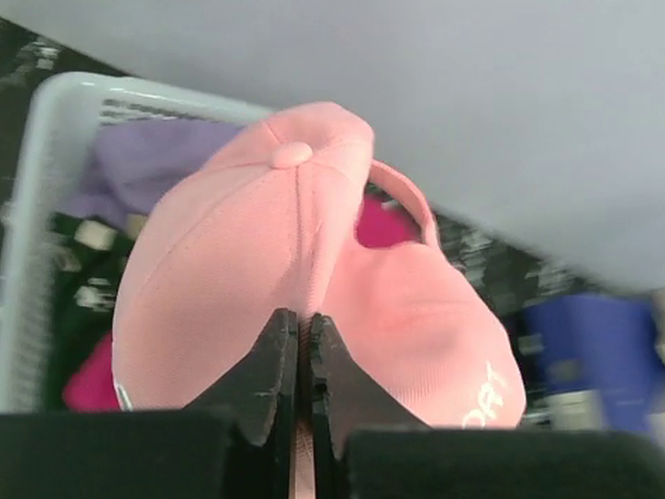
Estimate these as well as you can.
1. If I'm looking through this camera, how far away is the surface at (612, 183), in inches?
24.0in.
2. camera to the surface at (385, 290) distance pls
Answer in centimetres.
14.9cm.
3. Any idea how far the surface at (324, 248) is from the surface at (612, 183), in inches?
22.2in.
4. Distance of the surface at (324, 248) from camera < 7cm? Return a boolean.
False
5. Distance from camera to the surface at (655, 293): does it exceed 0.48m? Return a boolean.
True
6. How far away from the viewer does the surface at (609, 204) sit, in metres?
0.645m.
